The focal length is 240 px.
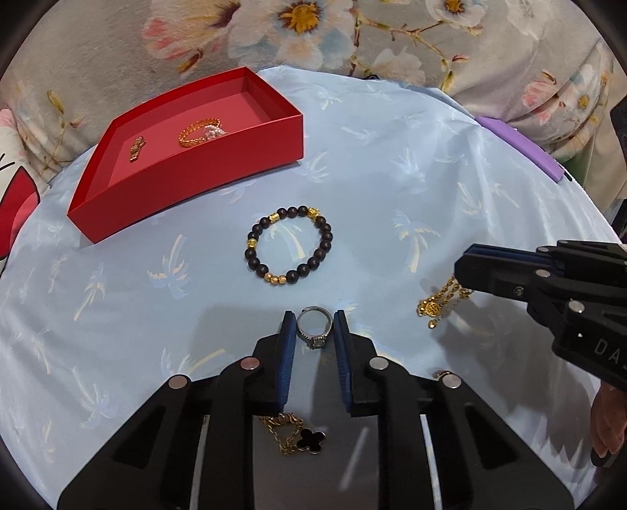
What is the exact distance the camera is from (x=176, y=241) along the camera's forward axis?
0.552ft

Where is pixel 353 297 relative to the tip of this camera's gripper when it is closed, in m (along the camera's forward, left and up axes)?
(0.009, -0.024, 0.009)

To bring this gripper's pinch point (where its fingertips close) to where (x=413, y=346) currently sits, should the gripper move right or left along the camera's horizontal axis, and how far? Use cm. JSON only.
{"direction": "right", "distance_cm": 5.5}

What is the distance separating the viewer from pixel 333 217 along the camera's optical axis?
0.18m

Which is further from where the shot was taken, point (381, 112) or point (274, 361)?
point (381, 112)

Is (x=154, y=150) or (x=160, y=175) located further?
(x=154, y=150)

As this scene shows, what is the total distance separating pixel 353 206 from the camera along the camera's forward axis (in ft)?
0.62

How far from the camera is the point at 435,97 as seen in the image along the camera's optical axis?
0.36m

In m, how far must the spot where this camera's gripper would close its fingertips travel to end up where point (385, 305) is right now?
0.04

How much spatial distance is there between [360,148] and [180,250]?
208 millimetres

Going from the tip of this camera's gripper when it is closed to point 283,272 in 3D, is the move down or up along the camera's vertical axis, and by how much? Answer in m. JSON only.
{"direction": "up", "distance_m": 0.024}

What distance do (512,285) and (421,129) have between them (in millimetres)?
274

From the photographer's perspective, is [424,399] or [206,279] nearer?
[424,399]

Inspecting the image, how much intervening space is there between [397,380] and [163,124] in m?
0.43

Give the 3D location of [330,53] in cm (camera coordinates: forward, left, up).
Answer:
(32.3, -3.0, 36.3)

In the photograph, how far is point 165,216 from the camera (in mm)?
187

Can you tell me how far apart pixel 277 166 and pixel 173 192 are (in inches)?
3.95

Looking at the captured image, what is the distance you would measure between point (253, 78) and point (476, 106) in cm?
50.0

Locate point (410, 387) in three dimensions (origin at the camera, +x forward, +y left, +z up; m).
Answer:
(0.063, -0.030, -0.042)

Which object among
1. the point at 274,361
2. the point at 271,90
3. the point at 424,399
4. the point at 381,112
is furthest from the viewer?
the point at 381,112

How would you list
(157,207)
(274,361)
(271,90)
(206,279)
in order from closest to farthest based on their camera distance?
(274,361), (206,279), (157,207), (271,90)

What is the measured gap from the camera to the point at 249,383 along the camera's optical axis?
7.1cm

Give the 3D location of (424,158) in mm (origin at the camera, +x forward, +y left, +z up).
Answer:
(244, -130, 113)

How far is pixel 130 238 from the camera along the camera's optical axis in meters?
0.17

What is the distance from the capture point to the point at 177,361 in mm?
110

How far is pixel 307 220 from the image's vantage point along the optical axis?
0.18m

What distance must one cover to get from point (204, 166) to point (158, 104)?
245mm
